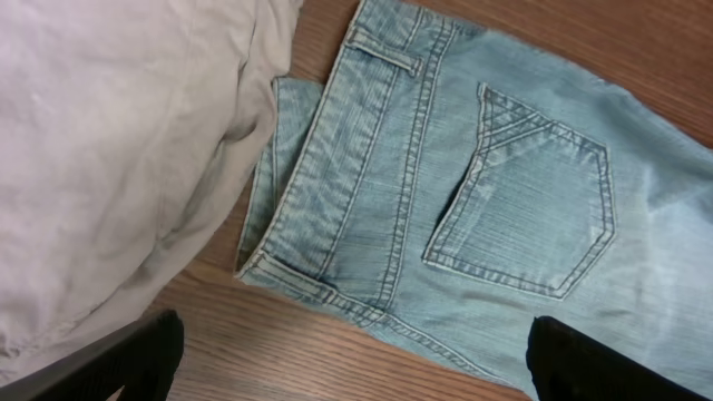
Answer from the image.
**What is the depth value of the point at (544, 41) in cm? Leave out the unit.**
27.9

**What depth does the camera see the point at (334, 109) at in cm? Leave out the unit.**
25.0

**distance from camera to the point at (663, 98) in cm? Leave out the unit.**
29.9

**What depth does the camera see the point at (437, 325) at in cm? Leave out the unit.**
26.9

**is the point at (494, 304) closer than 10 cm to the camera
Answer yes or no.**
no

**Tell me the distance from the viewpoint to the point at (195, 263). Report lengths in cm. Leave out the unit.**
23.8

**Find the depth of the point at (367, 240). Report lengths in cm. Leave out the unit.**
25.7

